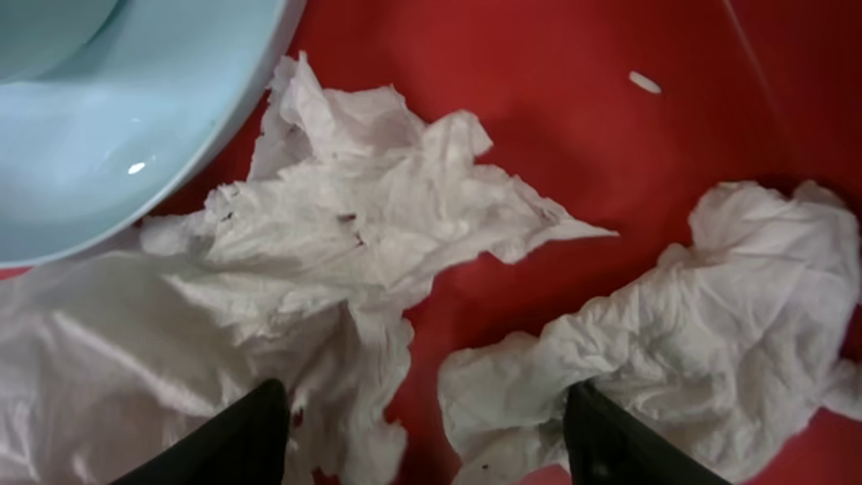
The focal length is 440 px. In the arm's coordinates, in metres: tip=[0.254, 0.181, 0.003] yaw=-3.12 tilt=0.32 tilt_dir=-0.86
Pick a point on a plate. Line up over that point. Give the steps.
Plate: at (115, 123)
Where the gripper would land: (429, 393)
Offset right in the picture ≈ -0.081 m
Offset up in the picture ≈ 0.061 m
Picture right, in the arm's axes = (cos(yaw), sin(yaw)) = (cos(-3.12), sin(-3.12)) = (-1.000, -0.022)
Picture up, in the arm's axes = (-sin(yaw), cos(yaw)) = (0.022, -1.000)
Move = offset right × picture right + offset up × picture up = -0.081 × (-1.000, -0.022) + 0.061 × (0.022, -1.000) = (0.082, -0.059) m
New position = tip + move = (0.254, 0.181) + (0.082, -0.059) = (0.336, 0.122) m
Distance to move = √(0.082² + (-0.059)²) = 0.101 m
Lined up before moving (within 0.02 m)? 0.101 ≥ 0.02, so no
